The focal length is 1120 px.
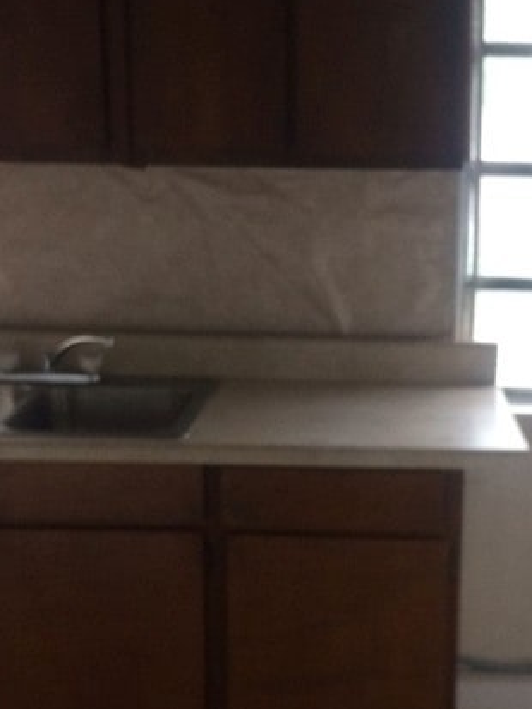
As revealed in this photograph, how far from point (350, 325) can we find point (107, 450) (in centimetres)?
79

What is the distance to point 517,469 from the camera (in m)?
2.83

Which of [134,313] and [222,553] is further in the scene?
[134,313]

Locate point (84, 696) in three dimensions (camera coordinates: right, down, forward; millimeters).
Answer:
(-378, 716, 2386)

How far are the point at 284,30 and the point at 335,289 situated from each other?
667 mm

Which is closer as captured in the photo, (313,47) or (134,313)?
(313,47)

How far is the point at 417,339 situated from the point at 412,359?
0.07 meters

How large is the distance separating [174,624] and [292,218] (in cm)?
102

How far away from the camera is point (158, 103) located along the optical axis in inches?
97.0

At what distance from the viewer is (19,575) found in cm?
235

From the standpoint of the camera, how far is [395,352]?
2.71m

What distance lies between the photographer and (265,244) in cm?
277

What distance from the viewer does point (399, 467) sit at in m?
2.22

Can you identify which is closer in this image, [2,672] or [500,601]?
[2,672]

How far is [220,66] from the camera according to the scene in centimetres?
243

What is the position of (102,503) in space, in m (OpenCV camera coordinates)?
(-0.33, 0.30, 2.31)

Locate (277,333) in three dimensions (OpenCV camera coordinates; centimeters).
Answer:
(3, -5, 279)

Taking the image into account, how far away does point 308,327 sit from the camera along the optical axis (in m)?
2.80

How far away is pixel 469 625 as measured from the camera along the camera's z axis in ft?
9.56

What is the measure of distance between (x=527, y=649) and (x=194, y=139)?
1567 mm

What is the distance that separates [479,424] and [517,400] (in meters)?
0.58
